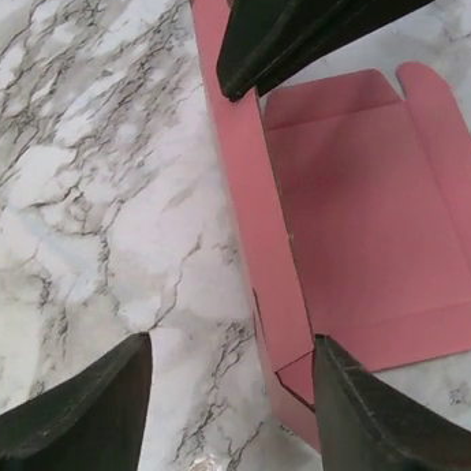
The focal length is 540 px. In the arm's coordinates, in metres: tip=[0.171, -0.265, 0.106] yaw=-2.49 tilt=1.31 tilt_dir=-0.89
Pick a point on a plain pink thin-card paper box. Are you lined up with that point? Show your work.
Plain pink thin-card paper box: pixel (376, 234)
Going straight down, the gripper lands at: (261, 411)
Offset right in the image: about 0.056 m
Offset up in the image: about 0.083 m
Image right, in the arm's axes = (cos(yaw), sin(yaw)) = (cos(-2.49), sin(-2.49)) = (-0.795, -0.606)
Image up, in the arm's axes = (-sin(yaw), cos(yaw)) = (0.606, -0.795)
Move = offset right * image right + offset up * image up = 0.056 * (-0.795, -0.606) + 0.083 * (0.606, -0.795) = (0.006, -0.100) m
Target = tip + move = (0.171, -0.265) + (0.006, -0.100) = (0.177, -0.365) m
Distance to move = sqrt(0.006^2 + (-0.100)^2) = 0.100 m
Lined up (within 0.02 m)? 0.100 >= 0.02, so no
